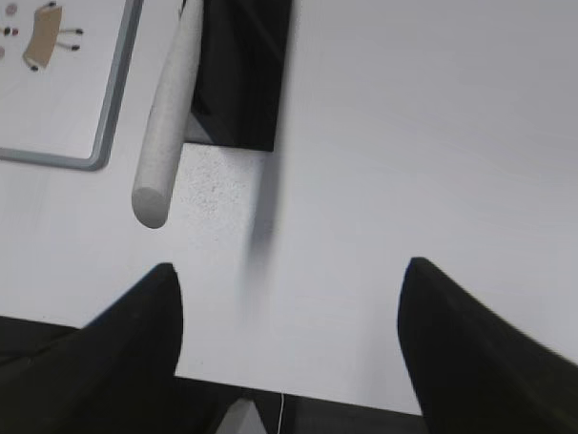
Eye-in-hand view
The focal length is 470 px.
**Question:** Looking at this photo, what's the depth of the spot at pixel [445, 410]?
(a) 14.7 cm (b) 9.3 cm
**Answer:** (b)

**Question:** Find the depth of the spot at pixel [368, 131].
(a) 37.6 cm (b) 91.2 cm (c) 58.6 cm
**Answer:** (a)

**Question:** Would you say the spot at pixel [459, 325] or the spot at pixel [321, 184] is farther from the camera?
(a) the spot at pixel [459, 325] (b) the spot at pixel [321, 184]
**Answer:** (b)

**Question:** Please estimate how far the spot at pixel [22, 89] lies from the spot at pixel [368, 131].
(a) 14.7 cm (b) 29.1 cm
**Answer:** (b)

